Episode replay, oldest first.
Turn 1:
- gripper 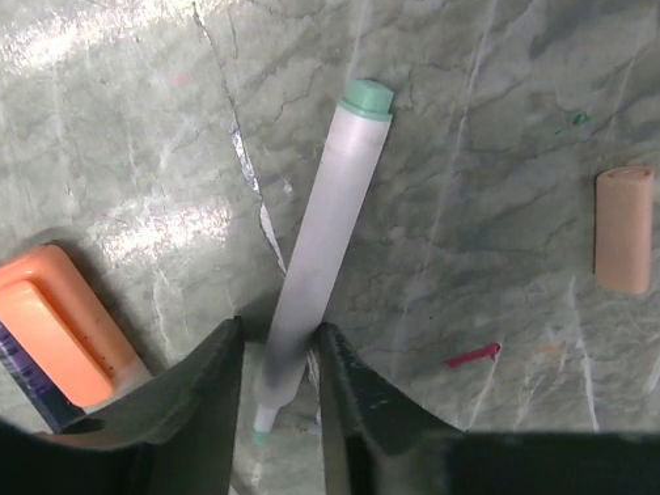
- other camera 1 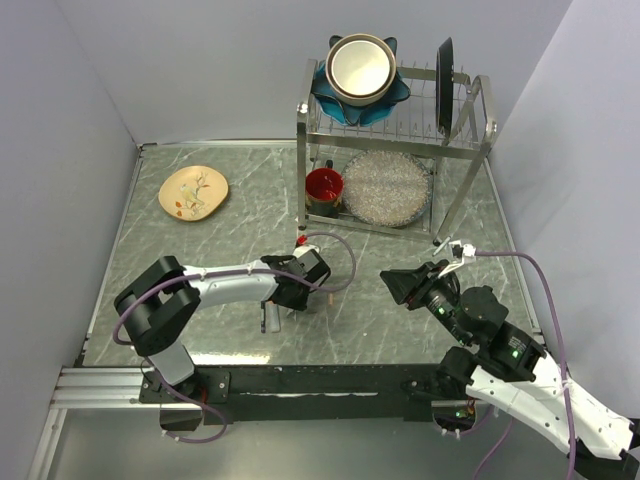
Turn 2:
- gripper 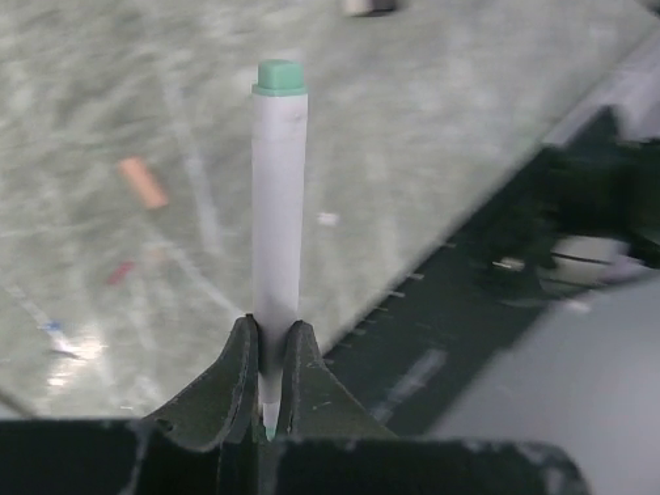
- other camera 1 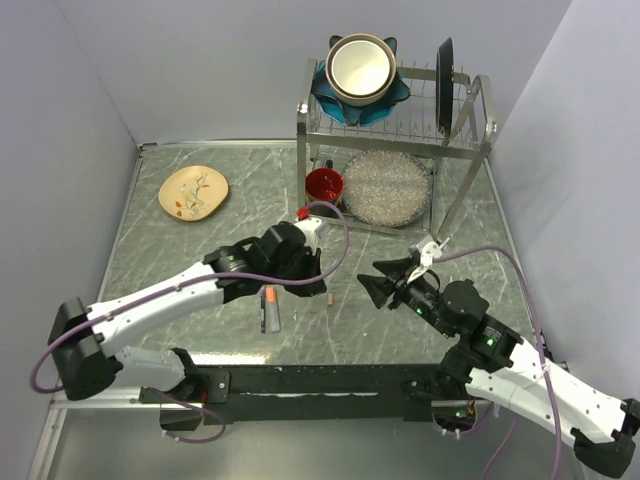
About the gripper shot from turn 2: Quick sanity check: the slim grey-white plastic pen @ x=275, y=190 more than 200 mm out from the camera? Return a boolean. False
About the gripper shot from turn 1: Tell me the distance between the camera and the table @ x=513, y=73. 124 mm
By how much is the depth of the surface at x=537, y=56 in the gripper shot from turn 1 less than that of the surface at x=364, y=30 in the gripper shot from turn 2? 229 mm
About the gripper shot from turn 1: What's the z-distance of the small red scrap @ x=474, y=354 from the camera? 154 mm
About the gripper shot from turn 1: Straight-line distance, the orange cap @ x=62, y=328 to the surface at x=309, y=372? 72 mm
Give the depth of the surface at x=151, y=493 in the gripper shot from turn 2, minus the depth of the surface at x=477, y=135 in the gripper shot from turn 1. -91 mm
